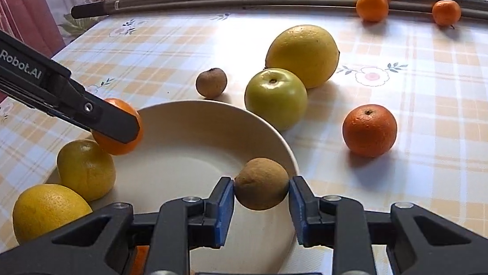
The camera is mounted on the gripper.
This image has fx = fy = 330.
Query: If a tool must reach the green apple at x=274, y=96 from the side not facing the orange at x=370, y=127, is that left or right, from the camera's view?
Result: left
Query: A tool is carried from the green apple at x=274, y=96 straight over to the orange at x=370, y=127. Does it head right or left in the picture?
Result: right
